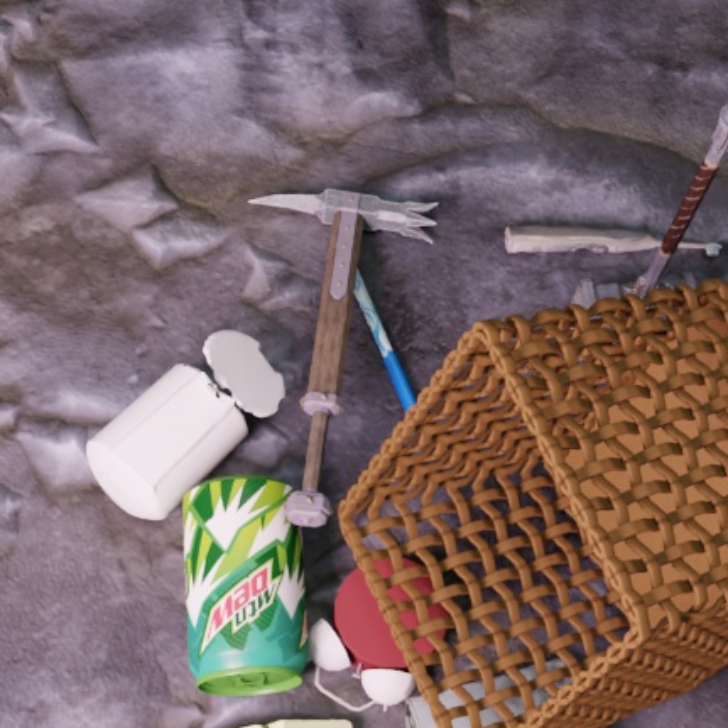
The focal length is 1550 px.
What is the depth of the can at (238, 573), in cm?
110.7
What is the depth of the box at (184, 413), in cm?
113.7
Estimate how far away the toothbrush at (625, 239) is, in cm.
129.7
